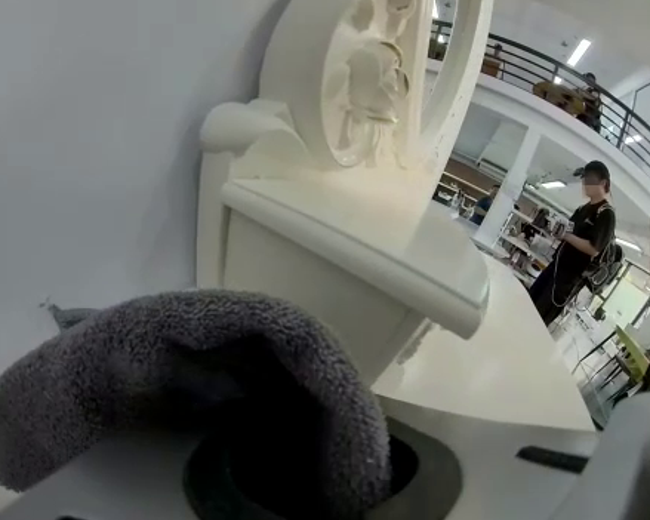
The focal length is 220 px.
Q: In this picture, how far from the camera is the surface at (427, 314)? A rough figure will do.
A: ~0.07m
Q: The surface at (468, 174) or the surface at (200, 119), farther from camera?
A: the surface at (468, 174)
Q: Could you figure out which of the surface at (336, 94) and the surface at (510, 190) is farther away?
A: the surface at (510, 190)
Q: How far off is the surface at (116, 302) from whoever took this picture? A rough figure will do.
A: ~0.10m
